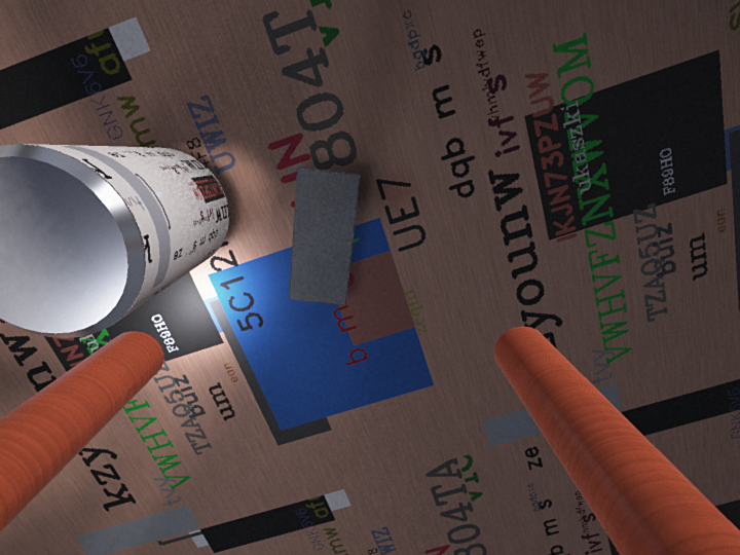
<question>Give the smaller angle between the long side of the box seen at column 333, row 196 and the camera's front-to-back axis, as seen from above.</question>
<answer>10 deg</answer>
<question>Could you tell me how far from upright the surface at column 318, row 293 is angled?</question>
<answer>90 deg</answer>
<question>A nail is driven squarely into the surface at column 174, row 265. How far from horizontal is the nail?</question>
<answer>0 deg</answer>
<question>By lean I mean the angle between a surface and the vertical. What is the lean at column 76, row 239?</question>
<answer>90 deg</answer>
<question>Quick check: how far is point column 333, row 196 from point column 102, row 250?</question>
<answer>12.4 cm</answer>
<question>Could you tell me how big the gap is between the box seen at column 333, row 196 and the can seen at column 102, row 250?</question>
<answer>4.1 cm</answer>
